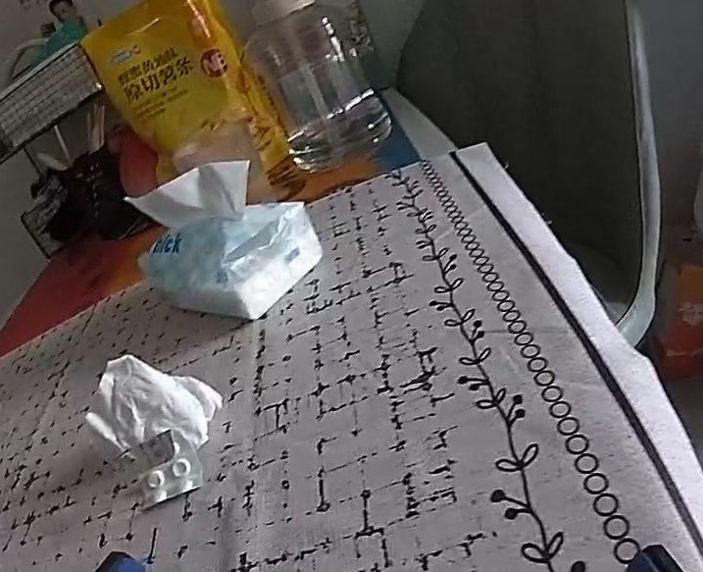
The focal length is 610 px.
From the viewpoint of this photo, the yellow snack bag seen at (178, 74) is 72 centimeters away.
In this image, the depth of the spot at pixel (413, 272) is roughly 42 centimeters.
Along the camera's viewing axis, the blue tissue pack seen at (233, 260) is 44 centimeters out.
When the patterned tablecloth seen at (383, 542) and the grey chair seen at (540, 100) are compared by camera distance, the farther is the grey chair.
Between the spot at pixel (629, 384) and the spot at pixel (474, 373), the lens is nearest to the spot at pixel (629, 384).
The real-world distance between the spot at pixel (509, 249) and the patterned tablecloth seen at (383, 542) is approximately 23 centimeters.
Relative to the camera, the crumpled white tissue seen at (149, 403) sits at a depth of 34 centimeters.
